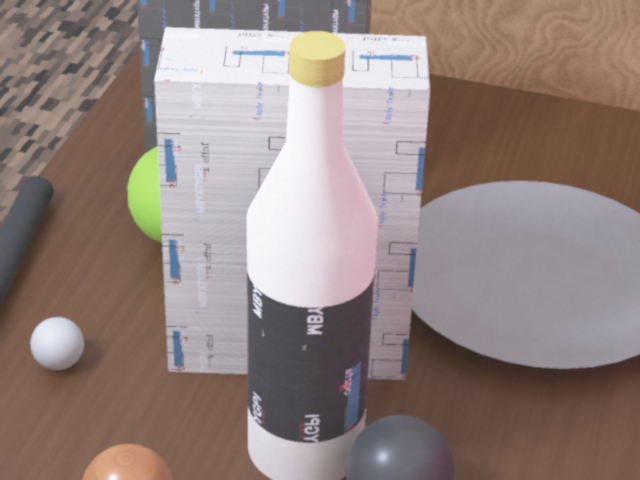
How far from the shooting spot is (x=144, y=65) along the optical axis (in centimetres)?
113.0

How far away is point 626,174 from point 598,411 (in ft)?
0.950

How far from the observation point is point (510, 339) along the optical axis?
3.455 ft

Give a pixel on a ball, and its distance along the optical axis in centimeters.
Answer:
(57, 343), 100.5 centimeters

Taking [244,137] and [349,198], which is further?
[244,137]

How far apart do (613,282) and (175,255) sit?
34.8 cm

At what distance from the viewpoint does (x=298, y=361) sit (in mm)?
882

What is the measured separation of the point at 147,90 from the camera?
114.4cm

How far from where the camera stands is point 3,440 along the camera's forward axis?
97.3 centimetres

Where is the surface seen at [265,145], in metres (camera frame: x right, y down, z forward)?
(-0.033, -0.058, 0.912)

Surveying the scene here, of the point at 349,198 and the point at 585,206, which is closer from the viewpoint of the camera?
the point at 349,198

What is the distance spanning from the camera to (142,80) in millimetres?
1139

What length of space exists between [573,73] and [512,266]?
1.165ft

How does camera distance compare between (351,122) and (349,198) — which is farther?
(351,122)

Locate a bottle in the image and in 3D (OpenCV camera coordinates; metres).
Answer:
(310, 282), at (-0.005, 0.024, 0.845)

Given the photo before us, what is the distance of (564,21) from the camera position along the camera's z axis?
4.555 feet

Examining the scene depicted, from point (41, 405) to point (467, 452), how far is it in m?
0.286

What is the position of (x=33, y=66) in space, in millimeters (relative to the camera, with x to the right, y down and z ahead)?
(-504, -305, 2615)

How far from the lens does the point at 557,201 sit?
117.7cm
